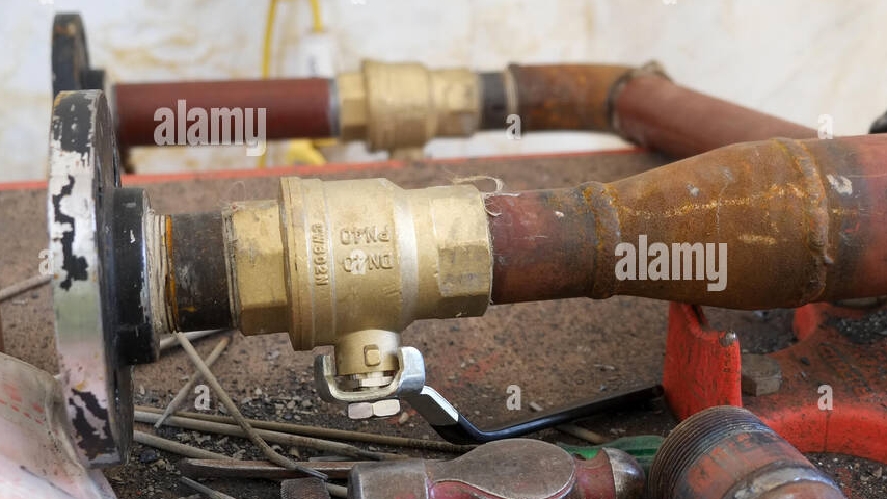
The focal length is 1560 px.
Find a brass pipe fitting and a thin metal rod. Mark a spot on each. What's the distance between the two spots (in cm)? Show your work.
Brass pipe fitting: at (355, 267), depth ≈ 52.8 cm
Thin metal rod: at (333, 434), depth ≈ 61.7 cm
Offset in the image plane ≈ 6.9 cm
Depth offset = 61.7 − 52.8 = 8.9 cm
Total distance = √(offset in the image plane² + depth offset²) = √(6.9² + 8.9²) = 11.3 cm
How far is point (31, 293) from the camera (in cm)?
70.6
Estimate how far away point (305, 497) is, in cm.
55.3
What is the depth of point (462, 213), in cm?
54.9
